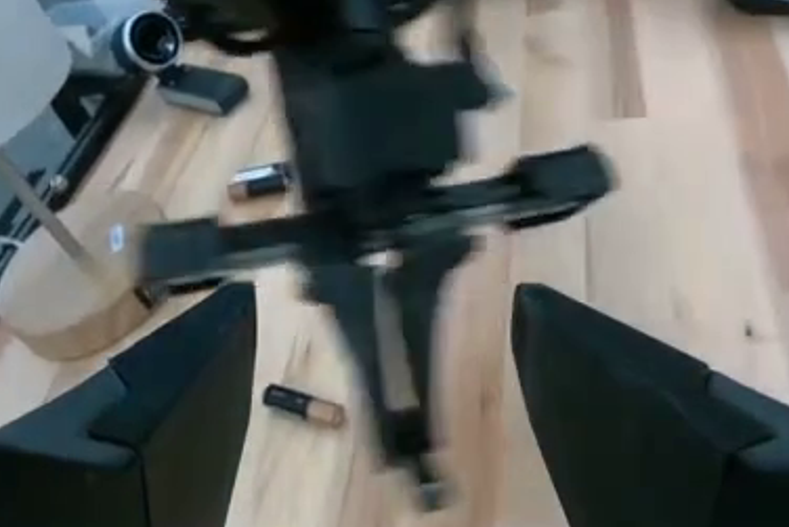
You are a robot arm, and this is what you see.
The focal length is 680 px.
Q1. Depth to the dark battery located at x=261, y=181, please. (Unit: cm)
A1. 53.6

Q2. Work out how far left or right the dark battery located at x=261, y=181 is from the claw. (Unit: cm)
A2. left by 6.2

